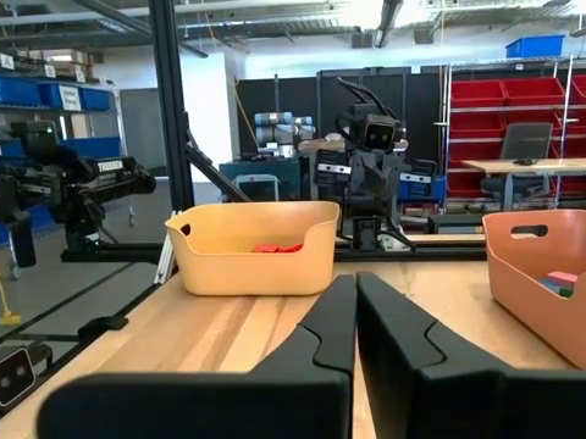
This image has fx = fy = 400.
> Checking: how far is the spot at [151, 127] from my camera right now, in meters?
About 5.008 meters from the camera.
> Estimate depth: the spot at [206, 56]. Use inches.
It's roughly 195.0 inches from the lens.
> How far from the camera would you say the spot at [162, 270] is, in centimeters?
Its depth is about 73.5 centimeters.
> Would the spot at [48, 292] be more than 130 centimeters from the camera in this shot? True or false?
true
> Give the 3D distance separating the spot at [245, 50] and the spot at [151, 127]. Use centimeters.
Somewhere around 155.9 centimeters.
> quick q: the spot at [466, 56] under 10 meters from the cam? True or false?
true
